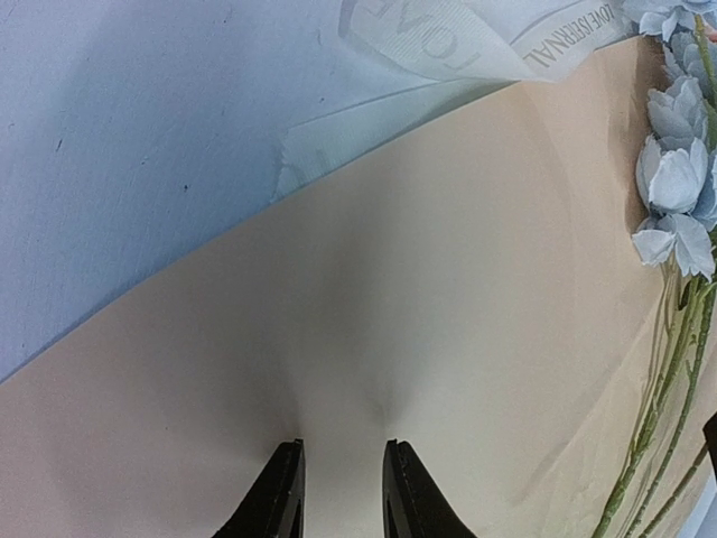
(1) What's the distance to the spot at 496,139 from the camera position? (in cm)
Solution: 11.3
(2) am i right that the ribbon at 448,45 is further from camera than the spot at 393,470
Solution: yep
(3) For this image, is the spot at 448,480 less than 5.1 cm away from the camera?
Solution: nope
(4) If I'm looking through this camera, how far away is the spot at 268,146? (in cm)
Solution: 8.9
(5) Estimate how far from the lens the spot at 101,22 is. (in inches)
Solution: 2.8
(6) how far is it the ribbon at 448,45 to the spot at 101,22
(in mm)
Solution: 101
